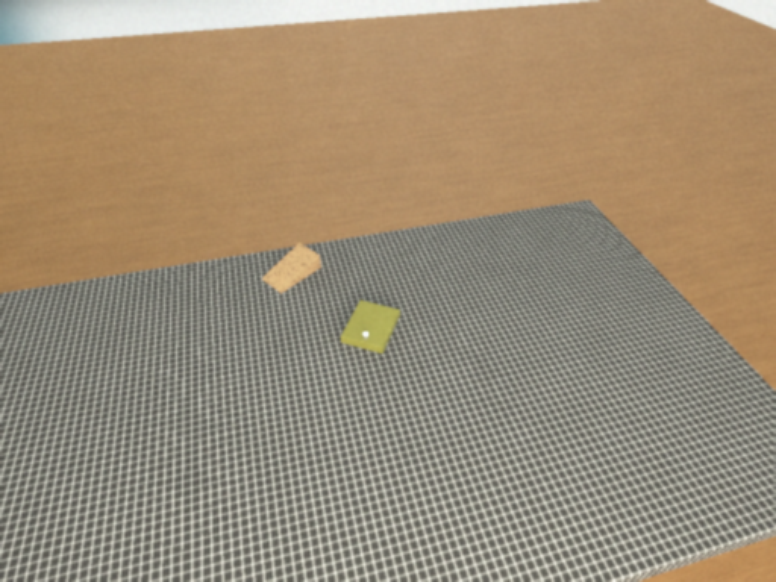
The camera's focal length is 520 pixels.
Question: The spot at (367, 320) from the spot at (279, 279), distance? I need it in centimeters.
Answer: 16.2

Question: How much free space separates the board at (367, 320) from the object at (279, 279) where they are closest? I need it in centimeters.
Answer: 10.4

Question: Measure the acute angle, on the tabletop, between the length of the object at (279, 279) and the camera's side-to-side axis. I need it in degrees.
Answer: 48

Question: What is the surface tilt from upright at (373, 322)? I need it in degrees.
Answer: 90

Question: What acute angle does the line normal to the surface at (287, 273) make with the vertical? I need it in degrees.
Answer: 16

